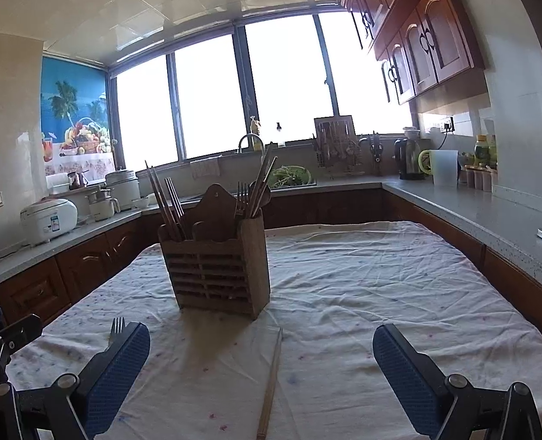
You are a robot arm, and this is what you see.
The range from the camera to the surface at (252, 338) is 0.31 metres.
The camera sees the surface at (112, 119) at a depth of 2.17 metres.
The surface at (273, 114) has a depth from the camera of 2.03 metres.
